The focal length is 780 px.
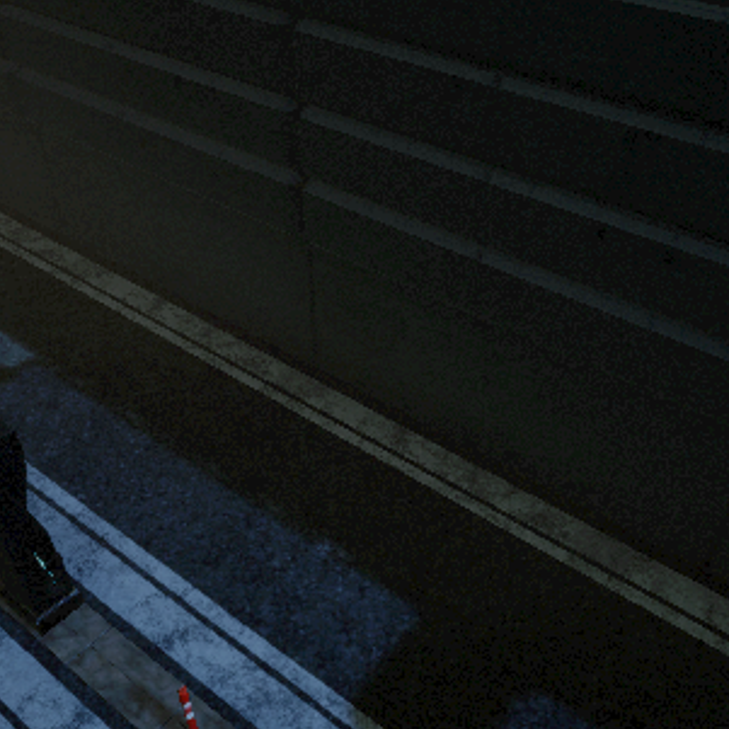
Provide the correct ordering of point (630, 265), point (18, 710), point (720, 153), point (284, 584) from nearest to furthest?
point (720, 153), point (630, 265), point (18, 710), point (284, 584)

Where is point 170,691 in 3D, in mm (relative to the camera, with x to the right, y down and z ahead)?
(-1855, 3201, 7756)

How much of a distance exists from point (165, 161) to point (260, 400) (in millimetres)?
3602

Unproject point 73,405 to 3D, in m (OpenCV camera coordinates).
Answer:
(-3.95, 0.58, 11.14)

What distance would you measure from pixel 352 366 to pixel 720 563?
5.44 m

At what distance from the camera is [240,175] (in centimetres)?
1028

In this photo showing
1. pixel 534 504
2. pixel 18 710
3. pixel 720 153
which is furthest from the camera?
pixel 534 504

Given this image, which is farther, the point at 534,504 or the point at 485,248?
the point at 534,504

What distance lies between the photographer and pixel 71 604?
27.5ft

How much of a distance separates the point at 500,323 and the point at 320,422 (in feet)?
10.9

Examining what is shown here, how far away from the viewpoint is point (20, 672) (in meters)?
8.00

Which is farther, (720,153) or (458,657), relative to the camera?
(458,657)

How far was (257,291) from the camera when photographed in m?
11.7

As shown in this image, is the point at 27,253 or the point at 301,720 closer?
the point at 301,720

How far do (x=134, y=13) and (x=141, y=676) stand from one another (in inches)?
308

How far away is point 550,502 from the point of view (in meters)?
9.61

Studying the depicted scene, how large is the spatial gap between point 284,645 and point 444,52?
6238 mm

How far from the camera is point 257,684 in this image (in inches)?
307

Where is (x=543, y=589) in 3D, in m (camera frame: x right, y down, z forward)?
(2.06, 2.55, 8.59)

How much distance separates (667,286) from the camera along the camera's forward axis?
7.02m

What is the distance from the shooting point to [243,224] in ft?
36.4

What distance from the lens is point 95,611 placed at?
850 centimetres

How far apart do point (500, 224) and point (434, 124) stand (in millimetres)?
1202
